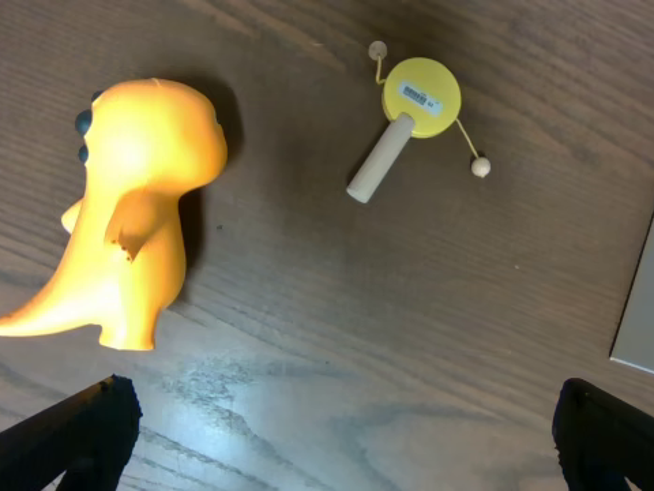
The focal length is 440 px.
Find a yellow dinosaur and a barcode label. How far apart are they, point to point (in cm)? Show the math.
Yellow dinosaur: pixel (153, 134), depth ≈ 21.2 cm
Barcode label: pixel (410, 93), depth ≈ 27.4 cm
Offset in the image plane ≈ 14.0 cm
Depth offset = 27.4 − 21.2 = 6.2 cm
Total distance = √(offset in the image plane² + depth offset²) = √(14.0² + 6.2²) = 15.3 cm
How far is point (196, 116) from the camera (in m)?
0.223
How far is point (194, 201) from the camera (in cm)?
27.1
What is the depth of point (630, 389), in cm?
29.7
